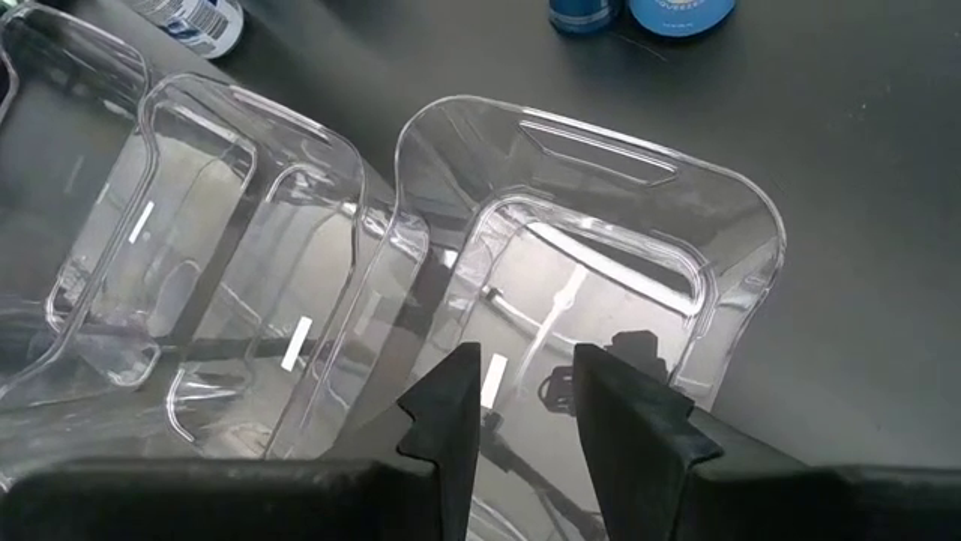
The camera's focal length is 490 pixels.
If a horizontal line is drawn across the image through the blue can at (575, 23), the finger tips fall below it.
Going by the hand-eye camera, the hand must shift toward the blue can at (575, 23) up.
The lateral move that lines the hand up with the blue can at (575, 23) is 49 mm to the right.
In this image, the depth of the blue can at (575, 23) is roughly 315 mm.
